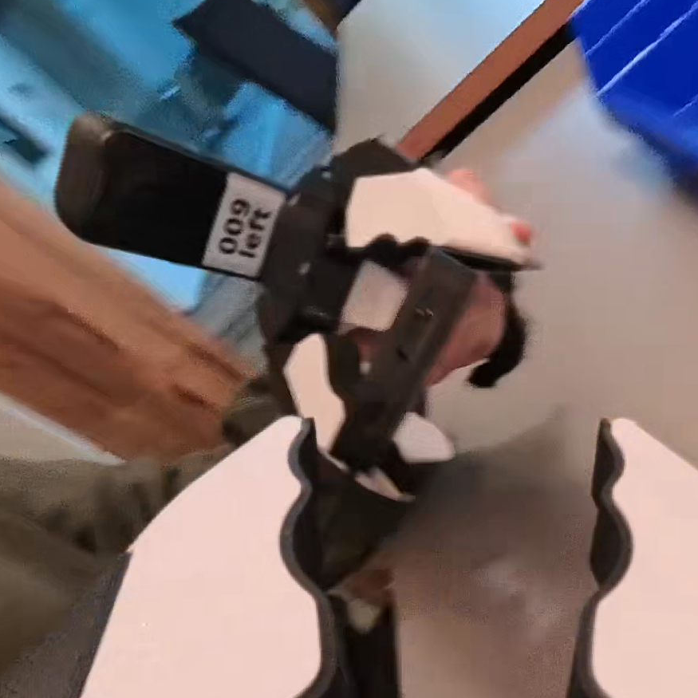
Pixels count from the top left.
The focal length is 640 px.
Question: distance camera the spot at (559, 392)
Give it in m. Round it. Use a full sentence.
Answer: From the viewpoint of this photo, the spot at (559, 392) is 0.38 metres away.

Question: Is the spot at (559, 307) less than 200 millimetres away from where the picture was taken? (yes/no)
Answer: no

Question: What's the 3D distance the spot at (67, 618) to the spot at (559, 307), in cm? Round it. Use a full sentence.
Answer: A string stretched from the spot at (67, 618) to the spot at (559, 307) would measure 40 centimetres.

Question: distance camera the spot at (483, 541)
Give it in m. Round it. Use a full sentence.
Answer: The camera is separated from the spot at (483, 541) by 0.35 metres.

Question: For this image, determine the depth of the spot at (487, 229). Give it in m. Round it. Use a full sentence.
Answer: In this image, the depth of the spot at (487, 229) is roughly 0.19 metres.

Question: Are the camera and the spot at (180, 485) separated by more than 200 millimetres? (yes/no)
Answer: yes

